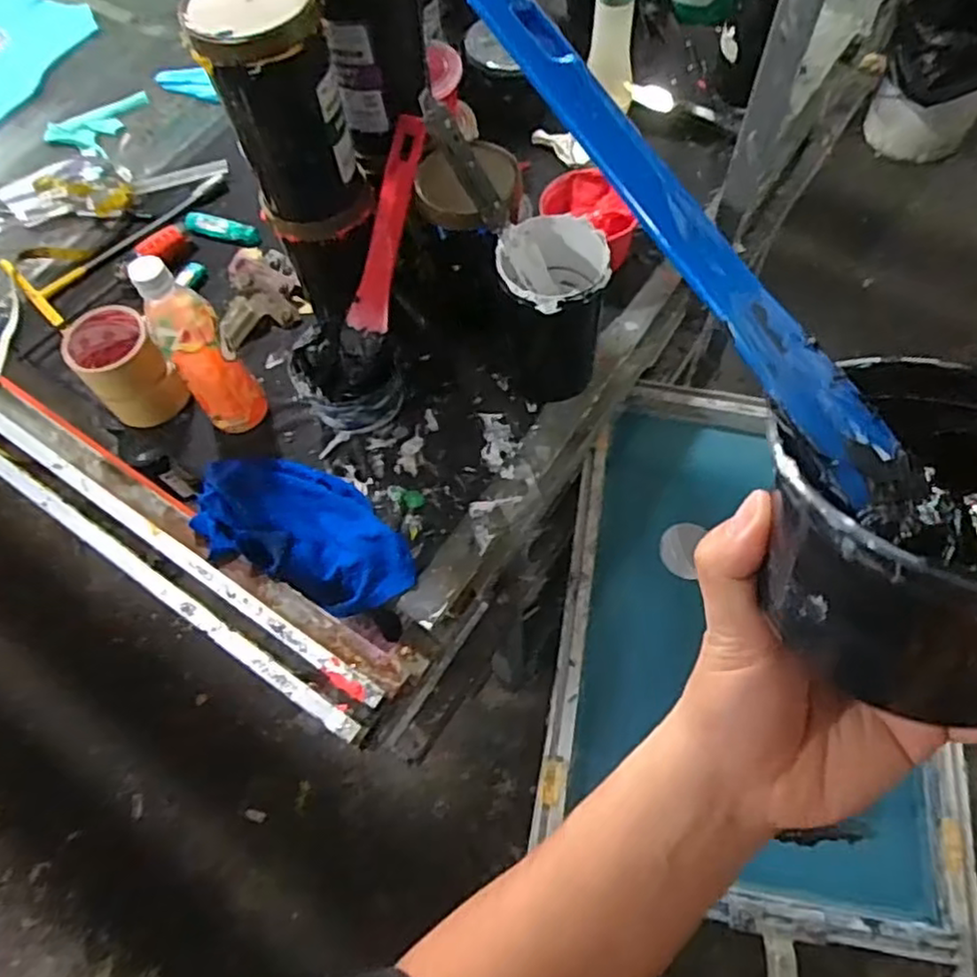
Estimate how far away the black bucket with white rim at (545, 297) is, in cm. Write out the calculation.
Edges: (546, 216), (571, 398)
Actual size ≈ 18.6 cm
Apparent size = √((571 − 546)² + (398 − 216)²) = 184 px
Focal length ≈ 700 px
Depth = focal length × actual size ÷ apparent size = 700 × 18.6 ÷ 184 = 70.8 cm
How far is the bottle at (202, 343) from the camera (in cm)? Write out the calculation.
Edges: (138, 256), (256, 427)
Actual size ≈ 20.6 cm
Apparent size = √((256 − 138)² + (427 − 256)²) = 208 px
Depth = focal length × actual size ÷ apparent size = 700 × 20.6 ÷ 208 = 69.3 cm
